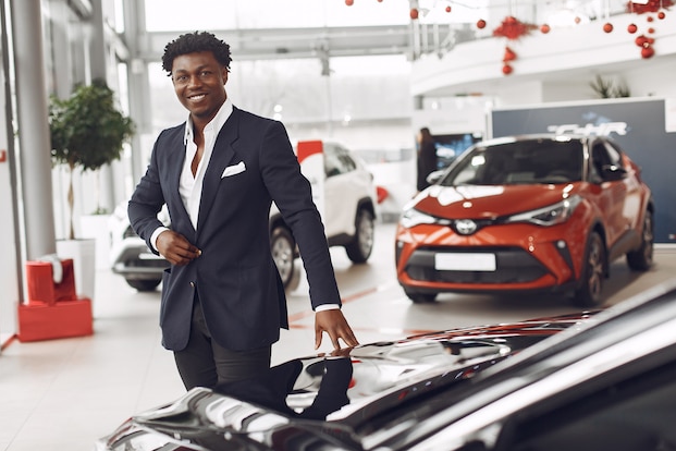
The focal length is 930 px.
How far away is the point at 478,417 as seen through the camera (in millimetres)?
1161

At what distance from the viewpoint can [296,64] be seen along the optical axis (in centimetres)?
1958

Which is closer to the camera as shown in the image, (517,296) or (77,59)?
(517,296)

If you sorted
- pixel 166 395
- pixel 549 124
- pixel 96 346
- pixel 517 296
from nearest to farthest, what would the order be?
1. pixel 166 395
2. pixel 96 346
3. pixel 517 296
4. pixel 549 124

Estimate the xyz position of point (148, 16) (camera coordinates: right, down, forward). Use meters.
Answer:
(-3.90, -4.29, 19.19)

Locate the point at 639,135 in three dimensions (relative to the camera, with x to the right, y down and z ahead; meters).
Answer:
(3.56, -1.06, 10.98)

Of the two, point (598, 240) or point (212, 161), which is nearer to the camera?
point (212, 161)

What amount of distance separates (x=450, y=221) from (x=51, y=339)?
307 cm

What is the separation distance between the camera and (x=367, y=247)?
1102 centimetres

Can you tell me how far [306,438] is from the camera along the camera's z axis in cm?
138

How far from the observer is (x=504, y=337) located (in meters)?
1.87

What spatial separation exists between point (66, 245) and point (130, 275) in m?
1.02

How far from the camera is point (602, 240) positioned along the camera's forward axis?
733 cm

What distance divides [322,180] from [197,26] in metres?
11.8

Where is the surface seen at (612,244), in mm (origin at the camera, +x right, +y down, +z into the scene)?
(2234, 155, 7585)

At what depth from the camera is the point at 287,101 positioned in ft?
64.6

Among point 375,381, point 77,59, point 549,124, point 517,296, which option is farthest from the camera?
point 77,59

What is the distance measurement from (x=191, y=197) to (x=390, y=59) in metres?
17.8

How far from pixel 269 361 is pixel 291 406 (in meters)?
0.96

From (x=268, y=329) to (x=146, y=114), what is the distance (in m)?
17.5

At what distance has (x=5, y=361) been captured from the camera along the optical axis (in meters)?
6.14

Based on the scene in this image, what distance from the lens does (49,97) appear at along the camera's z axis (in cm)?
868

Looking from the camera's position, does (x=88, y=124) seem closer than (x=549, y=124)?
Yes
